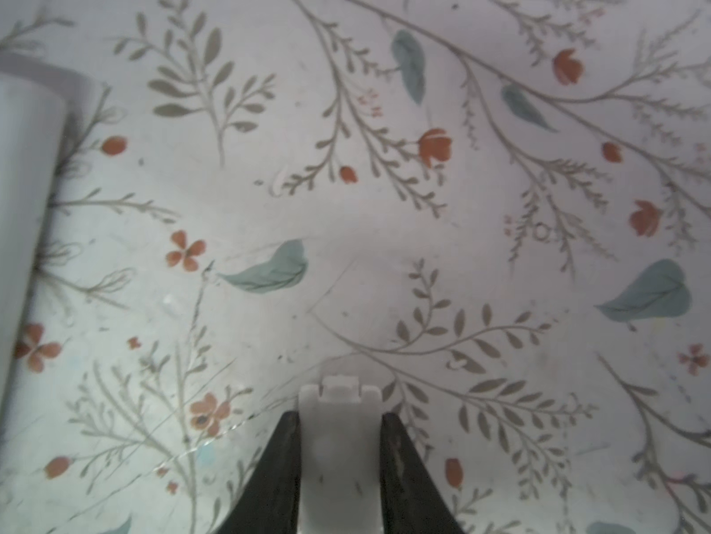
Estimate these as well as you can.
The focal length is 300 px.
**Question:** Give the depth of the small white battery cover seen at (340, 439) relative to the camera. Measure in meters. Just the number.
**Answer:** 0.095

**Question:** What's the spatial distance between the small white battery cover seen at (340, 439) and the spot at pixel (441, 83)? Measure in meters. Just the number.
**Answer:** 0.114

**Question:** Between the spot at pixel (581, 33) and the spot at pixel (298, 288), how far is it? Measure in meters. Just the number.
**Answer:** 0.127

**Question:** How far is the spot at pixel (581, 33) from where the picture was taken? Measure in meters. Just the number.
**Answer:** 0.105

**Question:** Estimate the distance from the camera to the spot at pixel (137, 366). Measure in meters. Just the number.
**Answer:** 0.093

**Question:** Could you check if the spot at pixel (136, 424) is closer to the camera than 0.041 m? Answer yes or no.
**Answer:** no

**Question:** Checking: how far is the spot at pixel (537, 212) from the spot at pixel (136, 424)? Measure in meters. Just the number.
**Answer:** 0.148

